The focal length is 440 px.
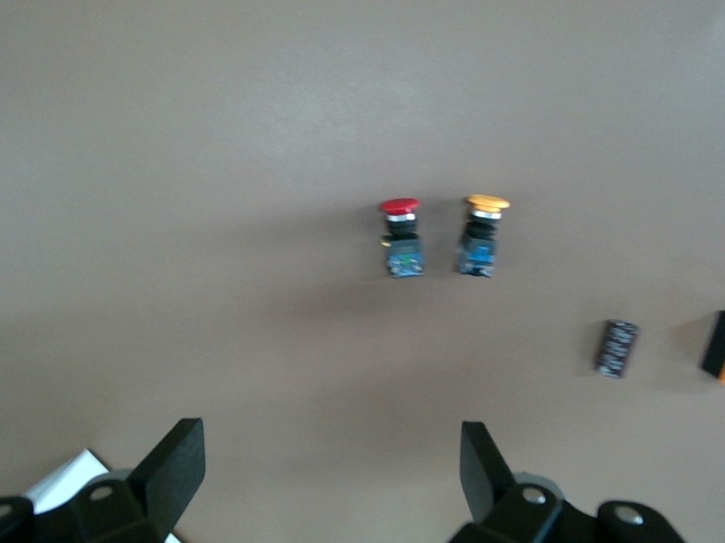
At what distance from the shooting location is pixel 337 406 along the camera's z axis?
52.0 cm

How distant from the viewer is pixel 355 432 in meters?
0.530

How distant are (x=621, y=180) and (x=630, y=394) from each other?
26.1 cm

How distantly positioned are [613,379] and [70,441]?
657mm

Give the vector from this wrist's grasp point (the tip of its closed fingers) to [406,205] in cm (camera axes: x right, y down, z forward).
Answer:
(5.1, -12.8, 27.5)

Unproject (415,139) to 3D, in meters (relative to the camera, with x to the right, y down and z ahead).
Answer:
(0.051, -0.136, 0.446)

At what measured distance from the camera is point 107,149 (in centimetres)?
43.8

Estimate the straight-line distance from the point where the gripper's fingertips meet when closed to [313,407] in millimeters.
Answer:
373

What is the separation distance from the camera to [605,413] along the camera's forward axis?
53.6 centimetres

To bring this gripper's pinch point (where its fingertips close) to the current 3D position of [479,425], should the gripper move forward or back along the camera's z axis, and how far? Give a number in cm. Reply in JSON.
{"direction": "back", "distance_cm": 2.3}

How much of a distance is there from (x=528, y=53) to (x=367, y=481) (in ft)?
1.701

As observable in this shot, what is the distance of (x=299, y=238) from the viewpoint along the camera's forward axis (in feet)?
1.534

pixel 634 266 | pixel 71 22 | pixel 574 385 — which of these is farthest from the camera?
pixel 574 385

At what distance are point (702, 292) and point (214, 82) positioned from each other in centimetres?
57.9

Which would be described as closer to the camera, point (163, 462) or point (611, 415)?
point (163, 462)

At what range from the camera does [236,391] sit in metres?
0.511

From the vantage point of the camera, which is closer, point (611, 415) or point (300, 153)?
point (300, 153)

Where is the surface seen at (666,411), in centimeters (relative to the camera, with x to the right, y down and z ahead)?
(37.3, 17.1, 53.8)

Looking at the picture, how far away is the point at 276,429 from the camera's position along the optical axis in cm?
52.6

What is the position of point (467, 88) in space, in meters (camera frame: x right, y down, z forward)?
(0.101, -0.184, 0.435)

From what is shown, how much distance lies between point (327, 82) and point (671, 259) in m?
0.422

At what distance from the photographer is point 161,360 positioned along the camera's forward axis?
19.61 inches

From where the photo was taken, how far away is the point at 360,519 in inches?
22.20

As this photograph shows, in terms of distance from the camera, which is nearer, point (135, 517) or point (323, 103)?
point (135, 517)

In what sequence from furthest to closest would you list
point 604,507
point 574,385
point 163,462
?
point 574,385 > point 163,462 > point 604,507

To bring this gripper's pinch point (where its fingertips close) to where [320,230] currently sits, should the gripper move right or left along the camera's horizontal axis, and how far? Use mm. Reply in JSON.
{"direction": "left", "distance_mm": 37}

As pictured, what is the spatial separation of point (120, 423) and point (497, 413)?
1.484 ft
